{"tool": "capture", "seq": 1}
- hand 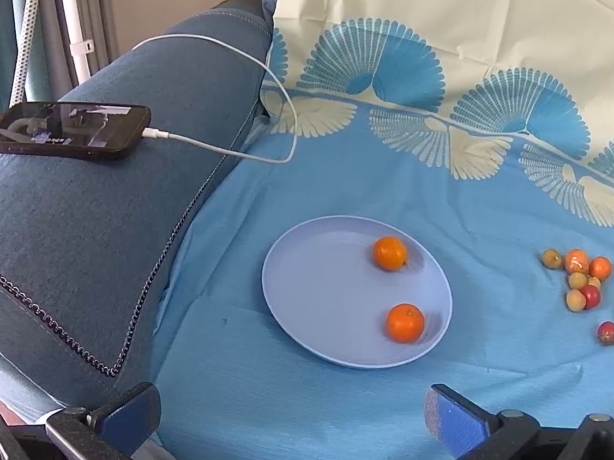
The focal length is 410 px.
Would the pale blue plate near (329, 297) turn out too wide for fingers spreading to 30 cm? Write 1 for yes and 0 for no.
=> 0
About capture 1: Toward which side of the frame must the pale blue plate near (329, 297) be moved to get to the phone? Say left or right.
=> left
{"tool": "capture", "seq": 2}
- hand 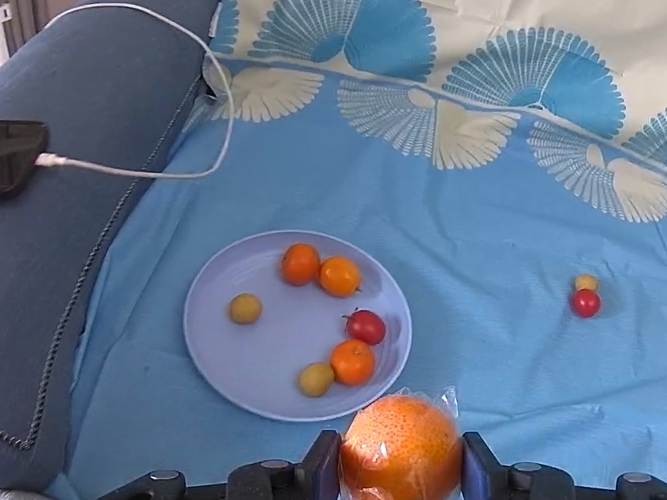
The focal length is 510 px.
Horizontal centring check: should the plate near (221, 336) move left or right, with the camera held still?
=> right
